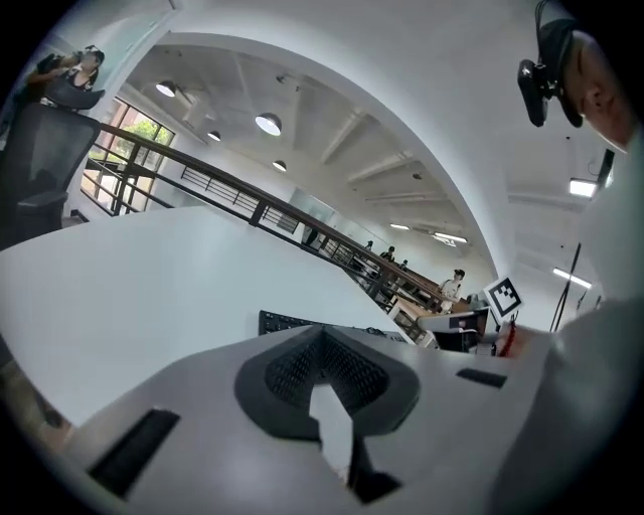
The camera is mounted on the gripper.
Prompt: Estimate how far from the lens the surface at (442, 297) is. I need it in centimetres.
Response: 170.8 centimetres

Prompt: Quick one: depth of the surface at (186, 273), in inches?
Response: 9.2 inches

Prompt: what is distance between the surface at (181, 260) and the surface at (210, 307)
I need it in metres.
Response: 0.144 metres

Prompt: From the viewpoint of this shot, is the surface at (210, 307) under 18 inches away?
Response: yes

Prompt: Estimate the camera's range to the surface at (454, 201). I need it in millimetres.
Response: 1518 millimetres

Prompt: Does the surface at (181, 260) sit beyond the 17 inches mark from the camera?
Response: no

